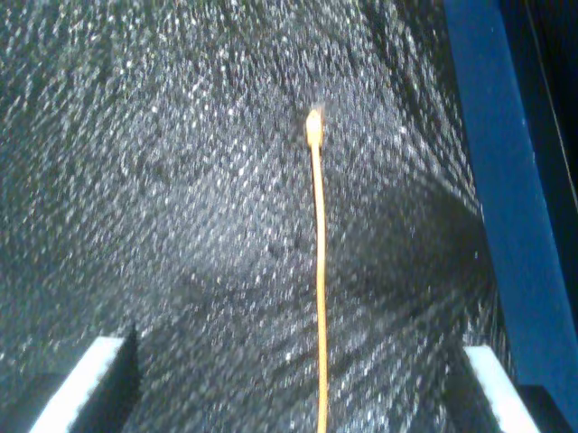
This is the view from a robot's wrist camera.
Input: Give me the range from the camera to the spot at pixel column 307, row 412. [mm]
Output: ~408mm
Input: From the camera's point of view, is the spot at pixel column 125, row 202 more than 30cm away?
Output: Yes
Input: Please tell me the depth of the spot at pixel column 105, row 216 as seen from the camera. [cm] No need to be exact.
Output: ~43cm
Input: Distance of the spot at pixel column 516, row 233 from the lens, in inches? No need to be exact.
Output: ~20in
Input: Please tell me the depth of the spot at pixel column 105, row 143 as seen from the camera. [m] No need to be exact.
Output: ~0.45m
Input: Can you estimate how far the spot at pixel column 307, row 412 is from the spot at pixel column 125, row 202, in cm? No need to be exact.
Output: ~21cm
